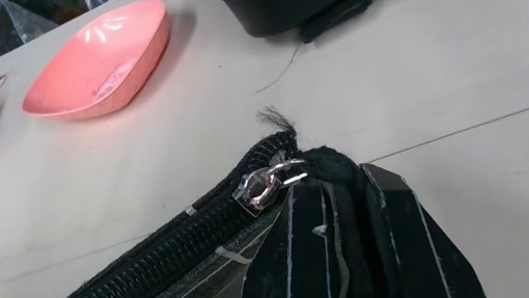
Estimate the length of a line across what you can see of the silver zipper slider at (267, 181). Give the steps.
Real span ≈ 1.8 cm
Edges: (240, 204), (296, 159)
Span in the image = √((296 - 240)² + (204 - 159)²) = 72 px
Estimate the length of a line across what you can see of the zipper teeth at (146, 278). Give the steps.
Real span ≈ 1.3 cm
Edges: (127, 253), (158, 292)
Span in the image = √((158 - 127)² + (292 - 253)²) = 50 px
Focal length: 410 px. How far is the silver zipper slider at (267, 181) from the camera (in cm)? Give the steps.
Distance from the camera = focal length · real span / span in the image = 410 · 1.8 / 72 = 10.2 cm
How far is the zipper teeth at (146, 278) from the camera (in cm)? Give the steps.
Distance from the camera = focal length · real span / span in the image = 410 · 1.3 / 50 = 10.7 cm
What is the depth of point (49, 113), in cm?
35.3
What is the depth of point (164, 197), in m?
0.269
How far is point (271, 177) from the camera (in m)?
0.099
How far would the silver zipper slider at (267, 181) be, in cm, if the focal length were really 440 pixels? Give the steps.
Distance from the camera = focal length · real span / span in the image = 440 · 1.8 / 72 = 11.0 cm
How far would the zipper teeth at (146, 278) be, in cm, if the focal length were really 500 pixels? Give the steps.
Distance from the camera = focal length · real span / span in the image = 500 · 1.3 / 50 = 13.0 cm
